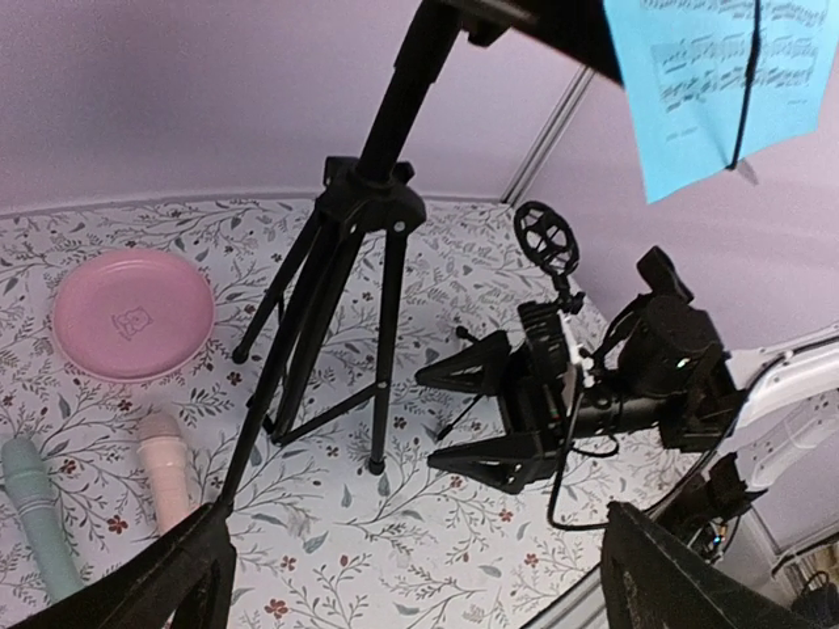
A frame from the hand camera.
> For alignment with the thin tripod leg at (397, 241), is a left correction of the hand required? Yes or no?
Yes
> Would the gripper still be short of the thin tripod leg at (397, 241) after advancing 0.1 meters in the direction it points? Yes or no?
Yes
